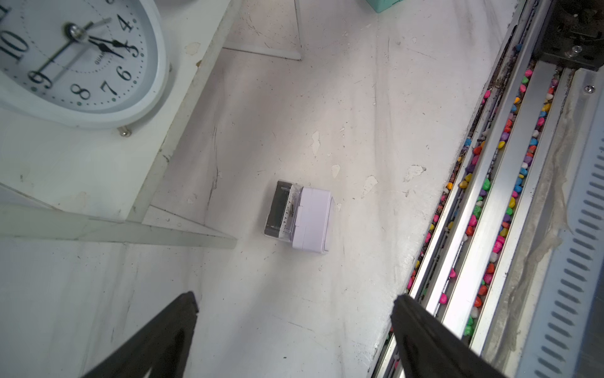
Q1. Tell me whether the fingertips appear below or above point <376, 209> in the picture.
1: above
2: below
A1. 2

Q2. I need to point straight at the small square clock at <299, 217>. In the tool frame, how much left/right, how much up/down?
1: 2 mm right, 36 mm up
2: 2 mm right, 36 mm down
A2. 2

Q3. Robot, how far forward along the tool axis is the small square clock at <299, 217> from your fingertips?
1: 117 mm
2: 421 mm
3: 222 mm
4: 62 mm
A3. 1

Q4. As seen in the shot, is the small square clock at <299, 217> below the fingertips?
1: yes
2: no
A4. 2

